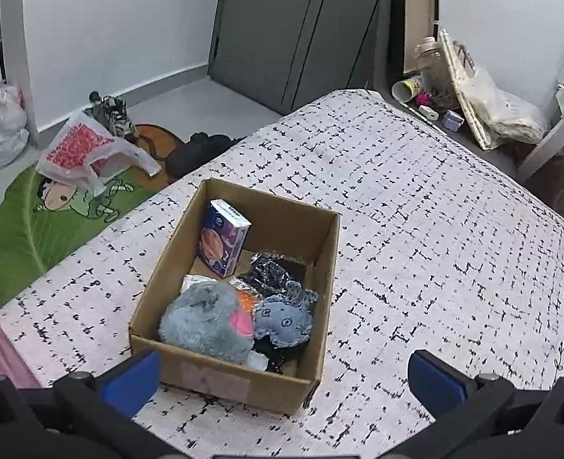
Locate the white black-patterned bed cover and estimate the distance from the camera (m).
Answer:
(433, 238), 0.536 m

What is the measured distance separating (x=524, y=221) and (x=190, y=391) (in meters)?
0.658

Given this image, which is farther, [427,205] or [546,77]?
[546,77]

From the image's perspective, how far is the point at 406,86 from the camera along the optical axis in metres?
0.949

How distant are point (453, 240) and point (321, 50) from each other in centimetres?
109.6

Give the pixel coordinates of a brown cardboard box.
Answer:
[315,279]

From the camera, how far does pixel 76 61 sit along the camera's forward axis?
110.3 cm

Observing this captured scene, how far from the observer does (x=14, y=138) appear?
1044 mm

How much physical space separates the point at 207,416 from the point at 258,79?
1.540 m

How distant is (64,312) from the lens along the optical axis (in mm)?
339

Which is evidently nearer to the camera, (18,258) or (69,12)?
(18,258)

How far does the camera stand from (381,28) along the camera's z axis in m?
0.859

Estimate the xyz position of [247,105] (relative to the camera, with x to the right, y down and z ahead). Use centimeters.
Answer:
(-15.3, -54.7, 162.1)

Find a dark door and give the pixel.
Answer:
[289, 13]

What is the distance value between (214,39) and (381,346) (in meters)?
1.652

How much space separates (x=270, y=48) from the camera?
1496 millimetres

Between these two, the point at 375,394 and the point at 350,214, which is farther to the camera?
the point at 350,214

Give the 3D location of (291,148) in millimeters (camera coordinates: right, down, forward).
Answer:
(15, -132, 616)

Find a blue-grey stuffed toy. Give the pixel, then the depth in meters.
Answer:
(283,320), 0.347 meters

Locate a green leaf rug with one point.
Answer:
(42, 223)

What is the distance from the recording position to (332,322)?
418mm

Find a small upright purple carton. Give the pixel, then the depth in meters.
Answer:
[223,238], 0.394 meters

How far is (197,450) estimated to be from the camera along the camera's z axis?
0.287 metres
